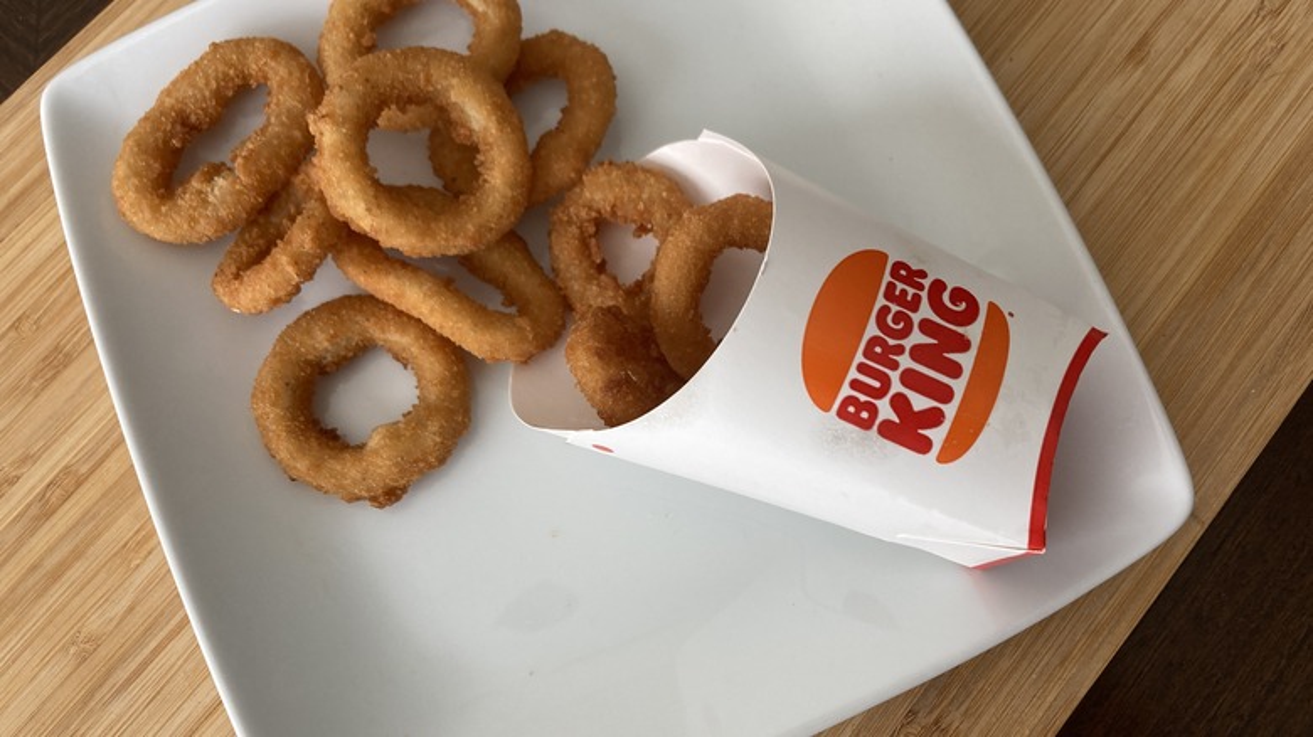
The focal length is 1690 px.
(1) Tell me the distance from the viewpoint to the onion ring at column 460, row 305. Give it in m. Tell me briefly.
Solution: Around 0.414m.
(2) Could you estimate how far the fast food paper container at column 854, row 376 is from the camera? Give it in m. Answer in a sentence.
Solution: The depth is 0.362m.
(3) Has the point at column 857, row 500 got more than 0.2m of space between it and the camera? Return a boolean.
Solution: true
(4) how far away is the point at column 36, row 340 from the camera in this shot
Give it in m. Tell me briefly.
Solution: Maybe 0.442m.
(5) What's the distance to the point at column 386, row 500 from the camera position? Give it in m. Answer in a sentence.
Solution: The depth is 0.417m.
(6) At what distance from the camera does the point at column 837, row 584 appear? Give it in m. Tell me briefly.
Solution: 0.411m from the camera.
